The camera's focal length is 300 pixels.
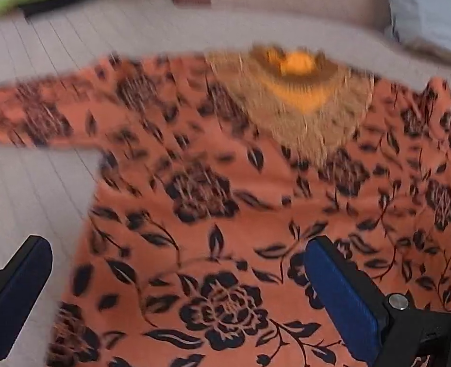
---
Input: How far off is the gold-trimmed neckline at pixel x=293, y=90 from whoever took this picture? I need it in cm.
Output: Somewhere near 41.0 centimetres.
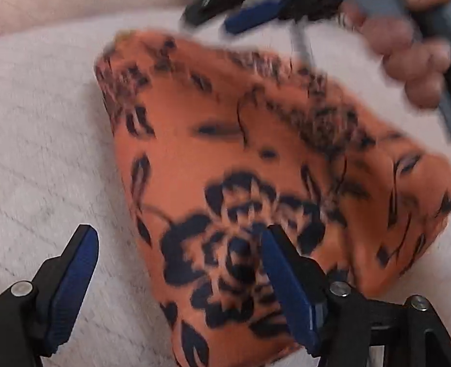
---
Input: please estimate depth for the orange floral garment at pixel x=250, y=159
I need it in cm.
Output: It's roughly 17.1 centimetres from the lens.
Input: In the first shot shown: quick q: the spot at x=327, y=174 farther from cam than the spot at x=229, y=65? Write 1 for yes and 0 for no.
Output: 0
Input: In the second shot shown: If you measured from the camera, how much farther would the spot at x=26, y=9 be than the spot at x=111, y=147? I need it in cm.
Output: By about 15.3 centimetres.
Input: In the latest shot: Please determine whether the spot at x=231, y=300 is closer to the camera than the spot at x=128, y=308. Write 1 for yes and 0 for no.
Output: 1
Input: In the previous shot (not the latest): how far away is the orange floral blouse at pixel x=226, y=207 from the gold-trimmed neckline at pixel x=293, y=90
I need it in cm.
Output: Close to 21.3 centimetres.
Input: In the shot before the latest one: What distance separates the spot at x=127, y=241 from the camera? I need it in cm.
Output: Depth: 27.1 centimetres.
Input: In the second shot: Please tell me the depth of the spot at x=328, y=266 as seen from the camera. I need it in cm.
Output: Roughly 14.2 centimetres from the viewpoint.
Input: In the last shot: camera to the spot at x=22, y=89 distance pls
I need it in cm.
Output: Close to 28.2 centimetres.
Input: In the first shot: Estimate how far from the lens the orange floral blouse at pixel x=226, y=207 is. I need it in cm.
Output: I'd say 30.5 centimetres.
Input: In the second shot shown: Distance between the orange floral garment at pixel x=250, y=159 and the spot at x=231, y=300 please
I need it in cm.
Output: Around 8.2 centimetres, point to point.
